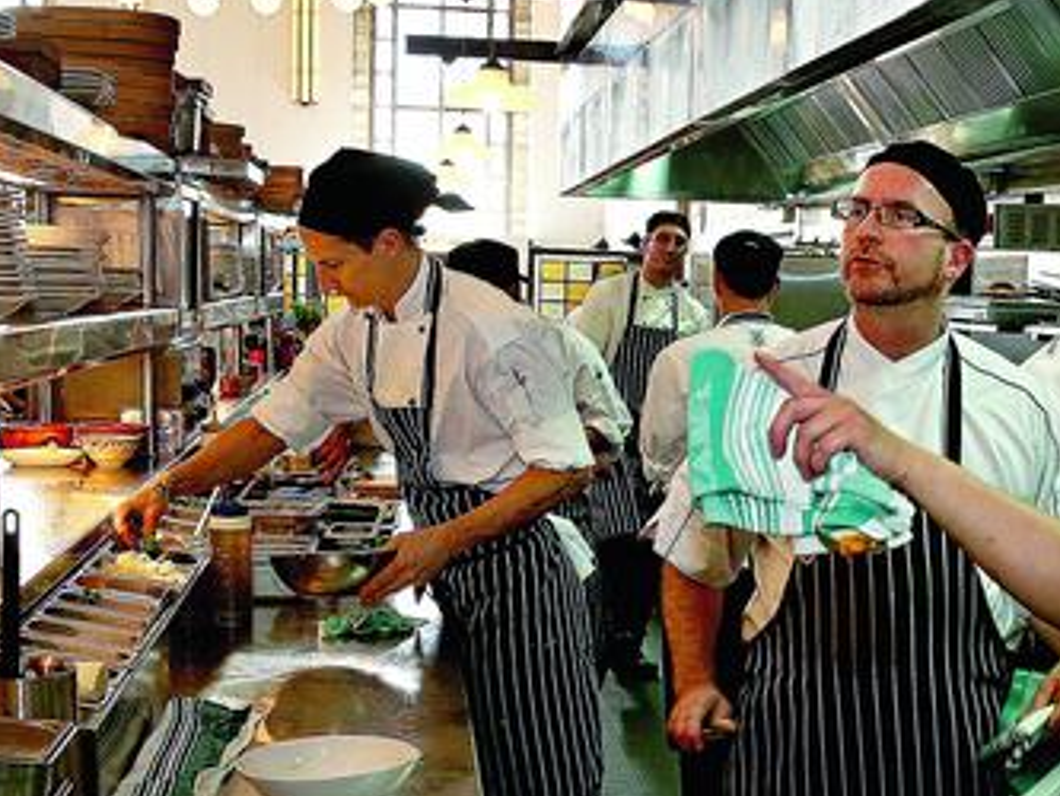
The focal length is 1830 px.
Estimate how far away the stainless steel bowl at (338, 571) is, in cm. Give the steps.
Edge pixels: (271, 568), (391, 557)
Real span: about 27.9 cm
Apparent span = sqrt((391 - 271)^2 + (568 - 557)^2) = 121 px
Depth = focal length * real span / apparent span = 1830 * 27.9 / 121 = 422.0 cm
